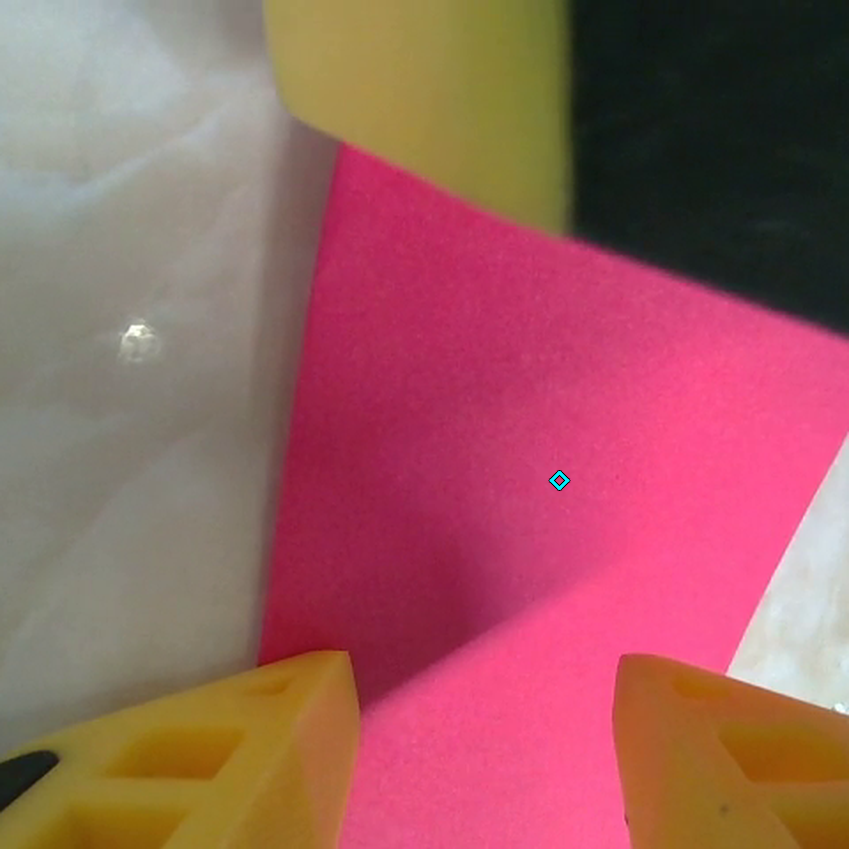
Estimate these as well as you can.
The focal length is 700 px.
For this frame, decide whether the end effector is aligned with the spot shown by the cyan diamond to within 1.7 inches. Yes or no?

Yes.

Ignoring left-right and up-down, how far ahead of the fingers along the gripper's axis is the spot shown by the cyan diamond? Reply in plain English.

1.1 inches ahead.

